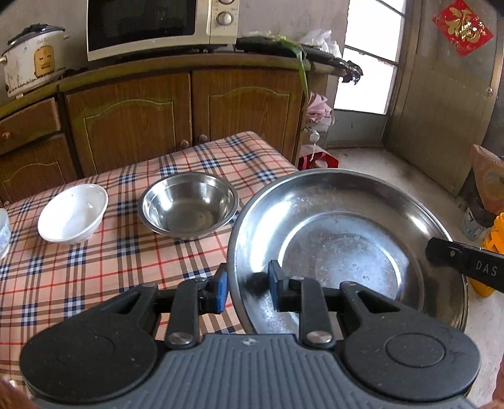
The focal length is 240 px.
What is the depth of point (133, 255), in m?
0.344
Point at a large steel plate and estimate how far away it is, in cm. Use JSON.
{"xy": [346, 238], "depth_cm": 19.9}
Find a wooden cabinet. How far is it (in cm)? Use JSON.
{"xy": [188, 113], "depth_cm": 63.4}
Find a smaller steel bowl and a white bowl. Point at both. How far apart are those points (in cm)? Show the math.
Smaller steel bowl: pixel (187, 204), depth ~ 43.2 cm
White bowl: pixel (72, 212), depth ~ 37.2 cm
Difference in the image plane ~ 23.8 cm
Depth difference = 43.2 - 37.2 = 6.0 cm
Straight-line distance = sqrt(difference in the image plane**2 + depth difference**2) = sqrt(23.8**2 + 6.0**2) = 24.5 cm
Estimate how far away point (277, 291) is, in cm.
11.0
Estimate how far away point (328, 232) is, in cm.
20.2
